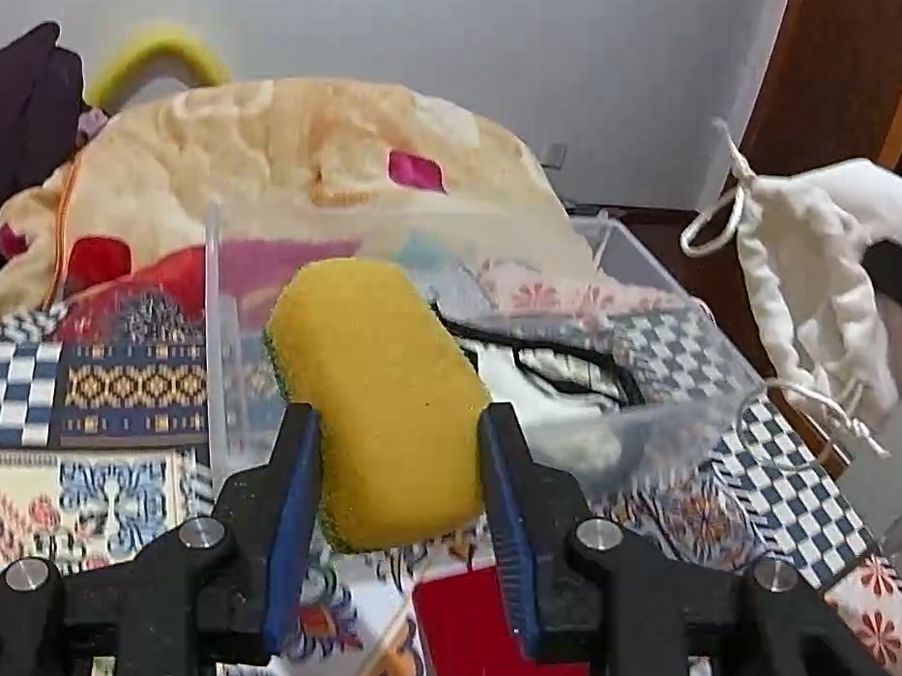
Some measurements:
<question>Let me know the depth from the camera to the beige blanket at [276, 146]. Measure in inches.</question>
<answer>31.1 inches</answer>
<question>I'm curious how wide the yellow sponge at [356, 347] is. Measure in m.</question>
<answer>0.034 metres</answer>
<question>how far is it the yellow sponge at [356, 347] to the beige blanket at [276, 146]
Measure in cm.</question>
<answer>71.6 centimetres</answer>
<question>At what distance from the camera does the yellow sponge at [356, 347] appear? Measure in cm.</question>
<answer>12.1 centimetres</answer>
